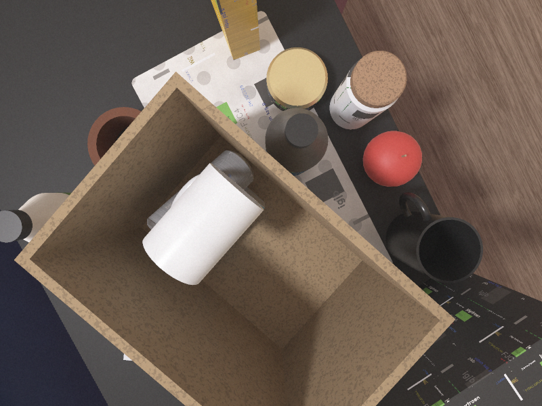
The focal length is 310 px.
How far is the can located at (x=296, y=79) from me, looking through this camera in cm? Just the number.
42.8
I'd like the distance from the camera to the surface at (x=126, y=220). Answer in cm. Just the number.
38.5
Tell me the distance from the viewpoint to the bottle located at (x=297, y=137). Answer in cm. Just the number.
28.3
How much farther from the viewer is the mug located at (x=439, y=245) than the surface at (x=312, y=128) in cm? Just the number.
18.0
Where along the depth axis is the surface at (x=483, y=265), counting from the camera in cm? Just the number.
107.8
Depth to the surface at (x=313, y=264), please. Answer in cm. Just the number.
47.1
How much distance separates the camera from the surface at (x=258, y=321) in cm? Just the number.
47.4
